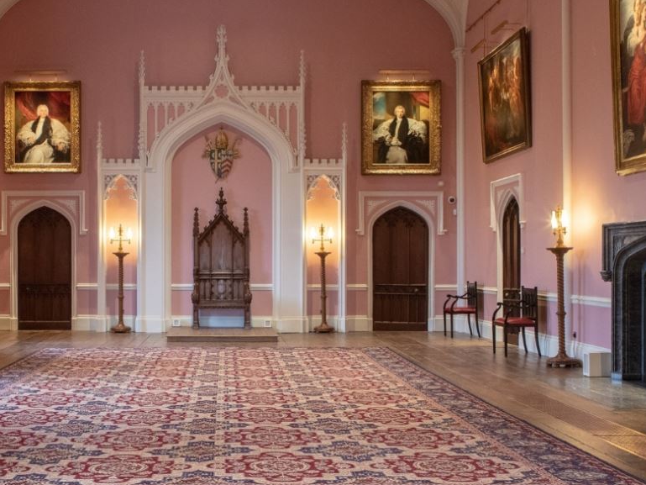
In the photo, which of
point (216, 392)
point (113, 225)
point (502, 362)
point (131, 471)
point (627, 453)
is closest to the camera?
point (131, 471)

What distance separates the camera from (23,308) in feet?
48.8

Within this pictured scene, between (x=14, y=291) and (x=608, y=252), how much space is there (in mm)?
10356

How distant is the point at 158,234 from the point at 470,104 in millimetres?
6199

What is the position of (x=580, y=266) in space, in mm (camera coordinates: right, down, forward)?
(3180, 295, 10766)

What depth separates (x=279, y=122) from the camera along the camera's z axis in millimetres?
15148

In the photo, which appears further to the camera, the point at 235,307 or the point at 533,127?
the point at 235,307

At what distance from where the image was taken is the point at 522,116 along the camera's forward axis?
12.5 metres

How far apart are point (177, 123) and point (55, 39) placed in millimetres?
2902

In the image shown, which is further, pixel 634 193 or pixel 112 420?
pixel 634 193

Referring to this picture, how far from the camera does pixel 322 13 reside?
15.6m

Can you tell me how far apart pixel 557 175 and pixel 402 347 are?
11.1 feet

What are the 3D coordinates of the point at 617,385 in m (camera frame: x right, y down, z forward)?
(3.06, 1.51, 9.09)

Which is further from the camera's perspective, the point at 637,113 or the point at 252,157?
the point at 252,157

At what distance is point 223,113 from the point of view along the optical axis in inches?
586

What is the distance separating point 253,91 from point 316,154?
1.68 m

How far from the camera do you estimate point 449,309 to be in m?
14.5

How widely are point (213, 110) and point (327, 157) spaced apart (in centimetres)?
232

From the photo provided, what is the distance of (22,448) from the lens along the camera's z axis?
543 cm

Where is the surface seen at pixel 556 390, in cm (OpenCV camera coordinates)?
(232, 149, 862)

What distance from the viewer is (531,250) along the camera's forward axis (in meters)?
12.3

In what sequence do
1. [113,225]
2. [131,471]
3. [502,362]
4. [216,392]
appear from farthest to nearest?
[113,225], [502,362], [216,392], [131,471]

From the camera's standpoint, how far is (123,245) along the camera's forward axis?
1486cm
